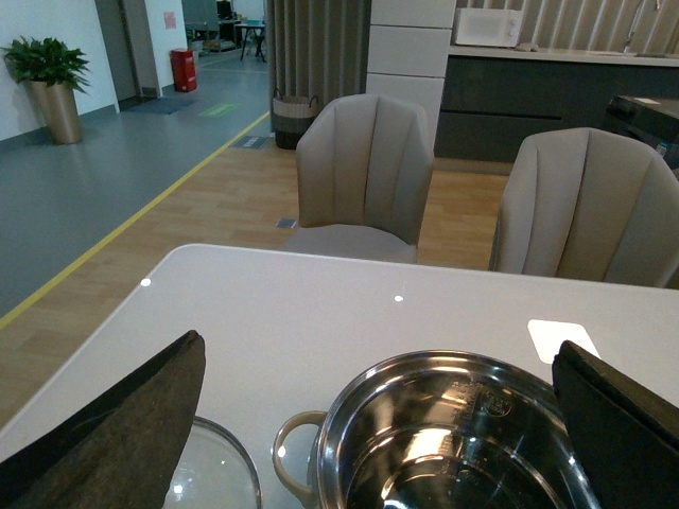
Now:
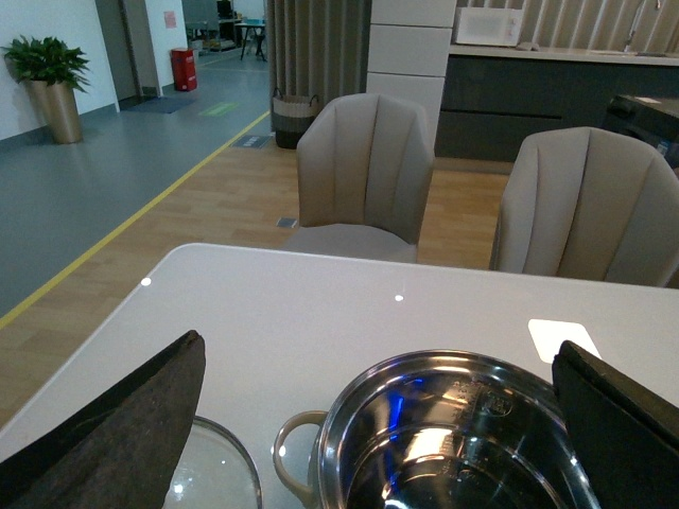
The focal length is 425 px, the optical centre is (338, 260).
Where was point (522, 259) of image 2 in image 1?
[521, 259]
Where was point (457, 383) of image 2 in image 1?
[456, 383]
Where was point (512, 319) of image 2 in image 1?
[512, 320]
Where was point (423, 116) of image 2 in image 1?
[423, 116]
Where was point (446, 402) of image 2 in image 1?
[445, 402]
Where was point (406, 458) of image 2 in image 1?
[406, 458]
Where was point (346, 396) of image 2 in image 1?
[345, 396]
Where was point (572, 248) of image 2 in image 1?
[571, 249]
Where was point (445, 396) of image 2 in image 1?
[444, 396]
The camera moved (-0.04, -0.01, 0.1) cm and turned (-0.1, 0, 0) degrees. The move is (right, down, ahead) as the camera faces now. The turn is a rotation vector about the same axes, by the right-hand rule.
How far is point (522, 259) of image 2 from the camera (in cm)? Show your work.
Match in image 1: (521, 259)
Lens distortion: small
Without the rotation = (521, 259) rotated by (0.1, 0, 0) degrees = (521, 258)
Shift in x = 521 - 522 = -1 px, too small to triangulate
Depth by eye: about 114.1 cm
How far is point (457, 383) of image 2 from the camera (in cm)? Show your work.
Match in image 1: (456, 383)
Lens distortion: small
Without the rotation = (456, 383) rotated by (0.1, 0, 0) degrees = (456, 382)
Shift in x = 456 - 457 = -1 px, too small to triangulate
Depth by eye: about 38.3 cm
